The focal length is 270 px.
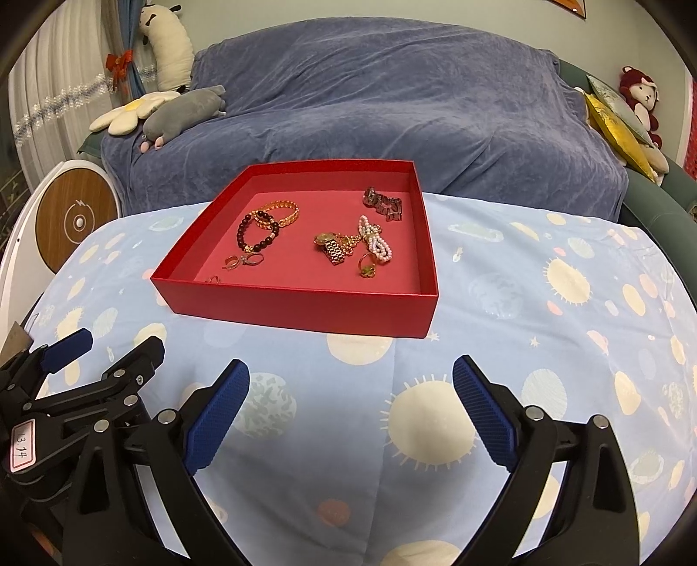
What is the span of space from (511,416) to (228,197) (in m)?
0.358

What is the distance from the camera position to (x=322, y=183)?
36.6cm

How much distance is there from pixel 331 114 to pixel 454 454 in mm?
925

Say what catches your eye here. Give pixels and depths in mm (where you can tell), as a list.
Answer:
- pink-white pearl strand (377, 244)
- gold chain bracelet (279, 213)
- sofa cover (392, 109): 771 mm
- dark maroon bead bracelet (251, 237)
- bright red box (305, 311): 192 mm
- tabletop (501, 270): 243 mm

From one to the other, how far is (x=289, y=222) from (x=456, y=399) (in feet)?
0.867

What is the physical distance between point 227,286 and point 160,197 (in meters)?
1.000

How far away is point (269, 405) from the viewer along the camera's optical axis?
0.553ft

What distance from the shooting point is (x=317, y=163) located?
0.346 m

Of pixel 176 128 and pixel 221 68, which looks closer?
pixel 176 128

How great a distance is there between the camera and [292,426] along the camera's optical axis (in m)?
0.158

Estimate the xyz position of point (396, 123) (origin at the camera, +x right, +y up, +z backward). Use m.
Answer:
(0.143, 0.475, -0.692)

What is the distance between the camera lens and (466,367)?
0.093m

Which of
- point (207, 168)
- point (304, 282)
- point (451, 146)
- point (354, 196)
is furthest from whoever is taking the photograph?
point (207, 168)

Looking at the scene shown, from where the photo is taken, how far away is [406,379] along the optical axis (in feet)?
0.586

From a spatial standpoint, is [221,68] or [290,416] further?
[221,68]

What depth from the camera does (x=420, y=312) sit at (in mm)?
177

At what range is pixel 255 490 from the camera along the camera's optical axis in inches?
4.89

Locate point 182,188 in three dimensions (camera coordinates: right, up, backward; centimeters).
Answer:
(-62.5, 35.4, -82.3)
